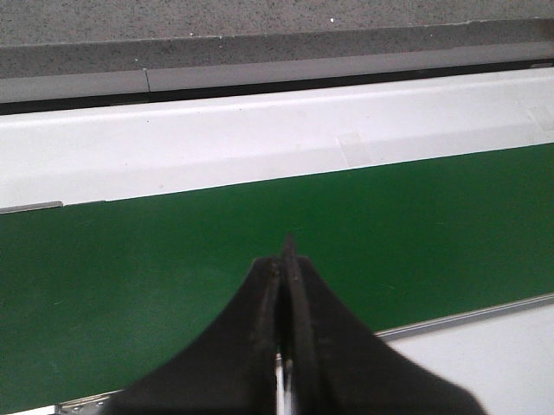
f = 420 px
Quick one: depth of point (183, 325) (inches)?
12.4

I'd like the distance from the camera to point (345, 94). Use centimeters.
55.0

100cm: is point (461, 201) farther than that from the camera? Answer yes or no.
No

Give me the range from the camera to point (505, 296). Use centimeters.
35.9

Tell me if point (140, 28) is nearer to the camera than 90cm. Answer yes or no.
Yes

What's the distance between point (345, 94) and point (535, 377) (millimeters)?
367

